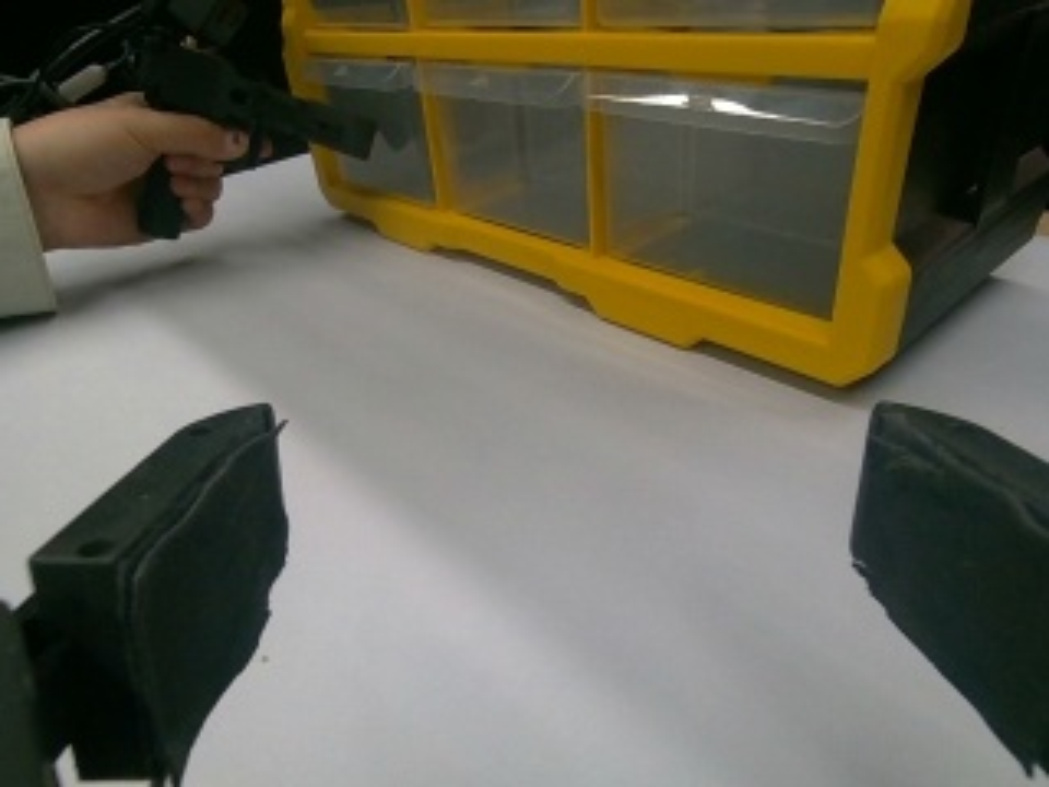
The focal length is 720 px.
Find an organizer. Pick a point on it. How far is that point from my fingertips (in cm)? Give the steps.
Where the fingertips would meet: at (560, 434), depth ≈ 11.2 cm
Organizer: at (752, 165), depth ≈ 25.9 cm
Forward = object depth - fingertip depth = 25.9 - 11.2 = 14.7 cm
Right of the fingertips ≈ 8.2 cm
Down from the fingertips ≈ -8.9 cm
Total distance = sqrt(forward^2 + right^2 + down^2) = sqrt(14.7^2 + 8.2^2 + (-8.9)^2) = 19.0 cm
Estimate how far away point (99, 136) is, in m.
0.376
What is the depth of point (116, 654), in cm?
6.1
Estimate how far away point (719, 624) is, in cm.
18.4
